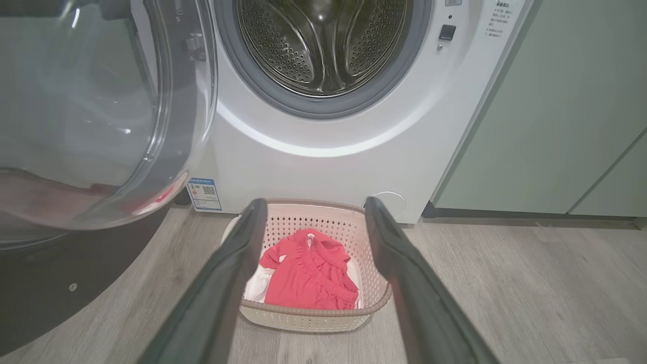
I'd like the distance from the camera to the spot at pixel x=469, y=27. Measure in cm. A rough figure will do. 39 centimeters
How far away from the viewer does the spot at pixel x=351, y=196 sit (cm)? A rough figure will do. 63 centimeters
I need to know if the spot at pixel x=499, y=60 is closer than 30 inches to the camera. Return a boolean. True
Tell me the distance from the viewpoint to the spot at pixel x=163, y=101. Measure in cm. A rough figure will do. 30 centimeters
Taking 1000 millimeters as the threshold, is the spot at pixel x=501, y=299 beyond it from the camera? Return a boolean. False
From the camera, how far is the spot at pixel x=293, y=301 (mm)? 449 millimeters
